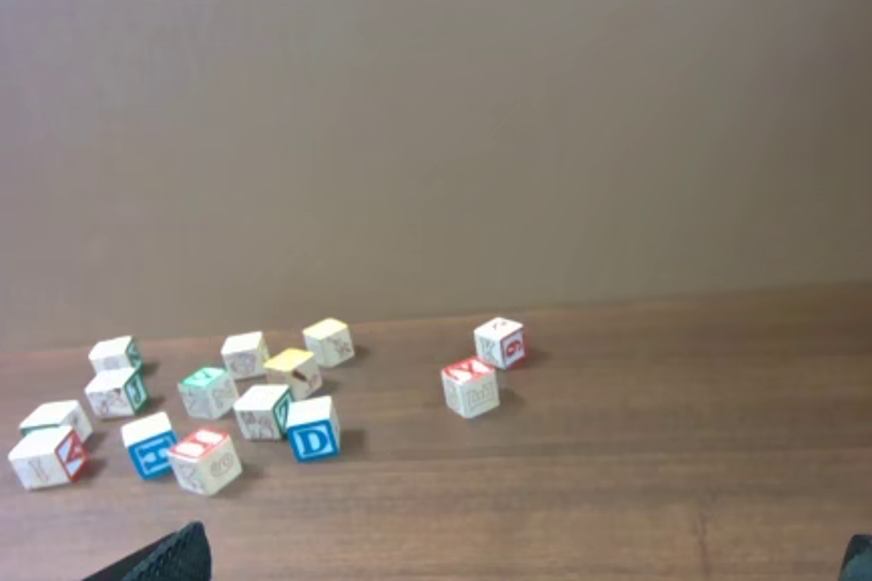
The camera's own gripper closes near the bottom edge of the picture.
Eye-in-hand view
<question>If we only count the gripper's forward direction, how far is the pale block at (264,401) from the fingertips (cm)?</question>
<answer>Depth-wise, along the approach, the pale block at (264,401) lies in front of the fingers by 32.7 centimeters.</answer>
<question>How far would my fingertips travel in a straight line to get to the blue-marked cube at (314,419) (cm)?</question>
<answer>Distance from the fingertips to the blue-marked cube at (314,419): 37.1 centimeters.</answer>
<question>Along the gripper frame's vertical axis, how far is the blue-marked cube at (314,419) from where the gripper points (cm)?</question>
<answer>The up/down move of the end effector in its own frame that lines it up with the blue-marked cube at (314,419) is 16.7 centimeters down.</answer>
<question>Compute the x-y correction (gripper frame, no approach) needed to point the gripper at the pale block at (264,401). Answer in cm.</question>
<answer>To center the pale block at (264,401) on the tool axis, the gripper moves 18.8 centimeters left and 17.1 centimeters down.</answer>
